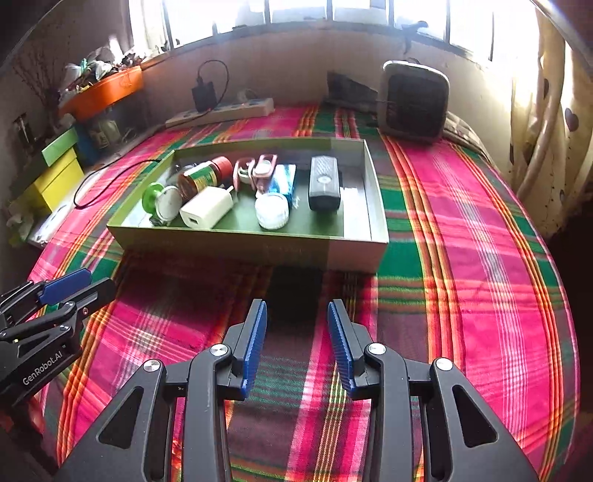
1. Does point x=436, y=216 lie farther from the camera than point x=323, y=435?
yes
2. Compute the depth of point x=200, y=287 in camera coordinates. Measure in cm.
15.9 centimetres
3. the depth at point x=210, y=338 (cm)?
13.4 centimetres
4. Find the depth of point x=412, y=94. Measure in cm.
25.3 centimetres
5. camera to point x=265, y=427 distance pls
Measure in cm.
9.8 centimetres
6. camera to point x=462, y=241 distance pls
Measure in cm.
17.1 centimetres
